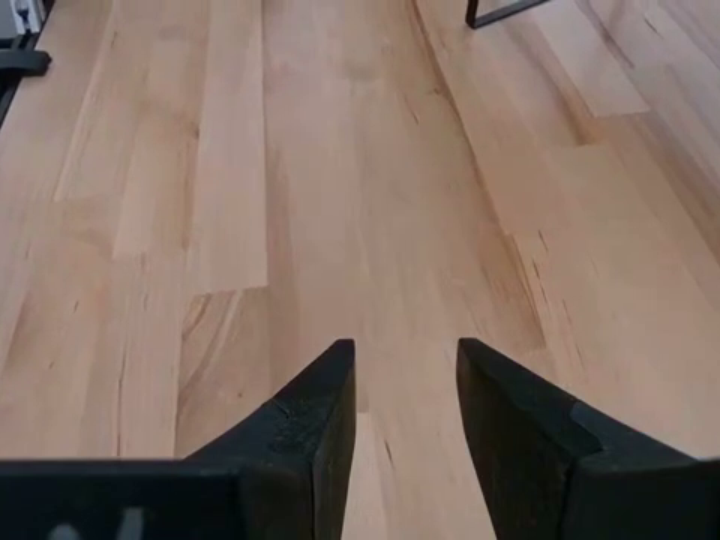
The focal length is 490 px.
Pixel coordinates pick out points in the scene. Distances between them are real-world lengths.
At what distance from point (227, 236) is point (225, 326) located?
0.202ft

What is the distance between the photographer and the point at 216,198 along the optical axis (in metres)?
0.311

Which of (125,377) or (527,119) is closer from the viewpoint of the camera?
(125,377)

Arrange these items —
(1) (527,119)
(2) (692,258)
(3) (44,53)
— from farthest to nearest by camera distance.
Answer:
(3) (44,53) → (1) (527,119) → (2) (692,258)

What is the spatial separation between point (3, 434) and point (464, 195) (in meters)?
0.276

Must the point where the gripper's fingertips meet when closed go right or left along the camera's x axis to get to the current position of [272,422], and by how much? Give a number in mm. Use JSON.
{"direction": "left", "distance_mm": 24}

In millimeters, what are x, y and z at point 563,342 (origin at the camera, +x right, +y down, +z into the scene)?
(103, 37, 245)

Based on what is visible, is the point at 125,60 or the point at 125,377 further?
the point at 125,60

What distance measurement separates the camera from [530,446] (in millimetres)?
70

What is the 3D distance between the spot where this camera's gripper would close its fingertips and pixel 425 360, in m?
0.137

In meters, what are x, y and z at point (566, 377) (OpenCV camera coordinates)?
(0.101, 0.052, 0.234)

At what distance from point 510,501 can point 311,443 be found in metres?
0.037

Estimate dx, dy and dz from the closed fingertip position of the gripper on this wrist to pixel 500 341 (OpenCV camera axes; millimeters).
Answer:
(60, 17, 138)

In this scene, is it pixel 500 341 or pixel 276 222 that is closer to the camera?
pixel 500 341

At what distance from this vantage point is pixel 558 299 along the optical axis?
0.850ft

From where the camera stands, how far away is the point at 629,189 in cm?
30.1

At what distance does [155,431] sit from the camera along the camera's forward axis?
0.748 feet

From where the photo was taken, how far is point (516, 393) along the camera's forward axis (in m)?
0.077

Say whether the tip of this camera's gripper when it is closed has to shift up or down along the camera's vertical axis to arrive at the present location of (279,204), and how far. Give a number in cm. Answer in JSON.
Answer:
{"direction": "up", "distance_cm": 6.0}

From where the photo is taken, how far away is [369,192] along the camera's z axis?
308 millimetres

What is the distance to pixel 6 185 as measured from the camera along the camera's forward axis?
32.7 centimetres

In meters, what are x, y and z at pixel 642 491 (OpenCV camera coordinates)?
(0.028, 0.022, 0.046)

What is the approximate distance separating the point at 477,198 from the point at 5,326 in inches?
11.01

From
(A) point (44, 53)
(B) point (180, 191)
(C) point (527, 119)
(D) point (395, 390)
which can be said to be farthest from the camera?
(A) point (44, 53)

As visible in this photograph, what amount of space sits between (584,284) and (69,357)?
27.7cm

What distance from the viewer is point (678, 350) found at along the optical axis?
239 mm

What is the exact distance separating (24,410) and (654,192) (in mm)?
372
